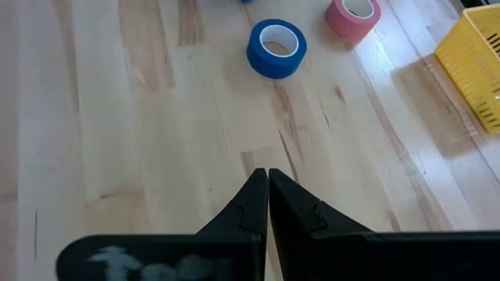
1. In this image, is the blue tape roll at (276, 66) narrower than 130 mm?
yes
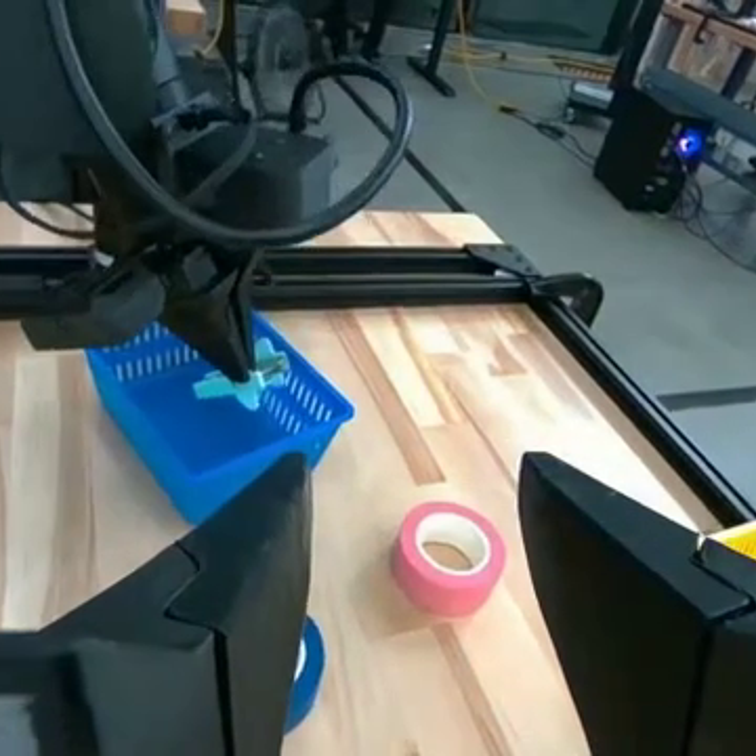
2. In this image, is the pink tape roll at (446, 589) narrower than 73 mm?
yes
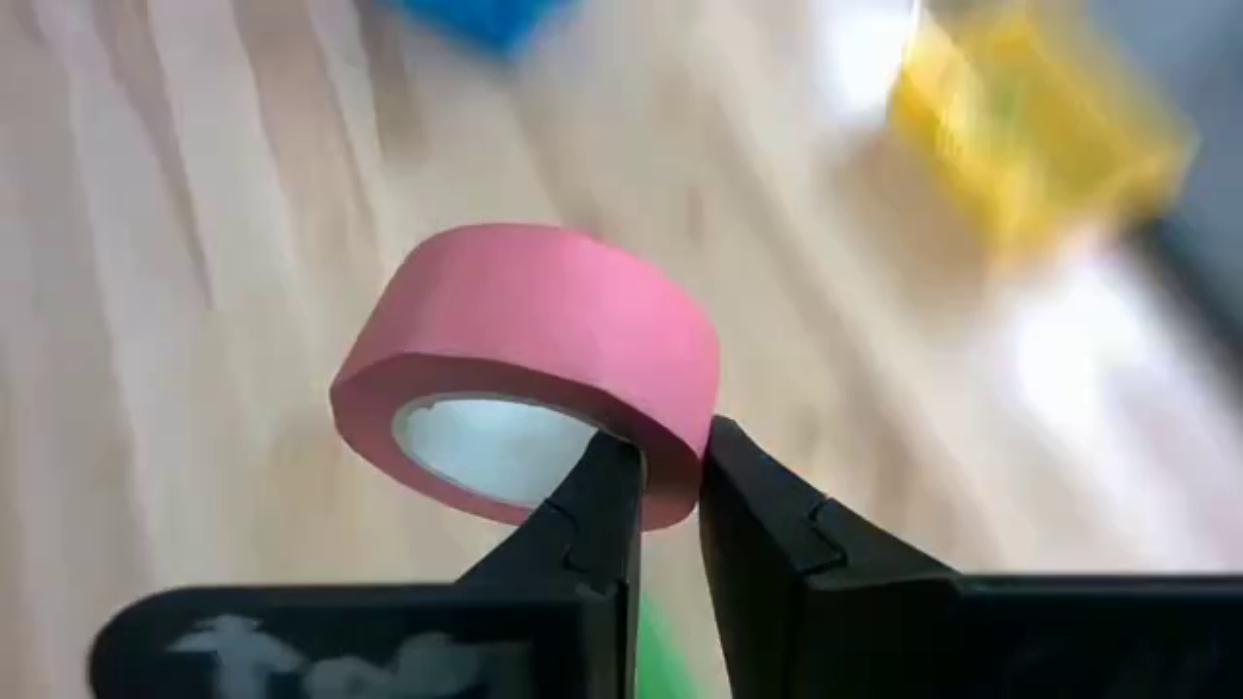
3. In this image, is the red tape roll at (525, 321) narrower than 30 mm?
no
